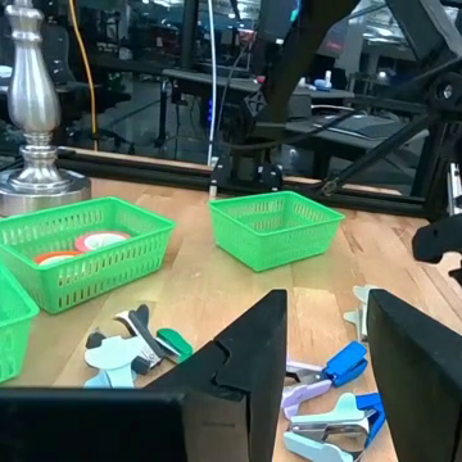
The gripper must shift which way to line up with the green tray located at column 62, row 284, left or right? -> left
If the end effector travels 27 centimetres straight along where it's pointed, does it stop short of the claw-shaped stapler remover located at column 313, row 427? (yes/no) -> no
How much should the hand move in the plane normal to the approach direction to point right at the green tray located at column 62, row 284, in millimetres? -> left 211 millimetres and down 111 millimetres
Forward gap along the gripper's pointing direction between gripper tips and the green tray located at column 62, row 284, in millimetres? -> around 233 millimetres
